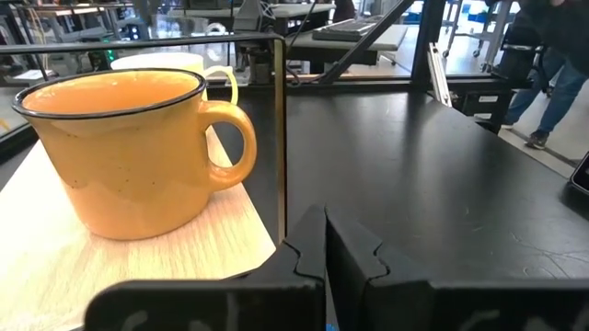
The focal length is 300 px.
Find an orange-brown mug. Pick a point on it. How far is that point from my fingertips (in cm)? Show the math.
Where the fingertips would meet: pixel (324, 220), depth ≈ 11.0 cm
Orange-brown mug: pixel (121, 148), depth ≈ 17.2 cm
Forward = object depth - fingertip depth = 17.2 - 11.0 = 6.2 cm
Right of the fingertips ≈ -11.2 cm
Down from the fingertips ≈ -3.1 cm
Total distance = √(forward² + right² + down²) = √(6.2² + (-11.2)² + (-3.1)²) = 13.2 cm
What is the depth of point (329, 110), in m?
0.55
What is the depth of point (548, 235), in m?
0.27
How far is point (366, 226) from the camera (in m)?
0.28
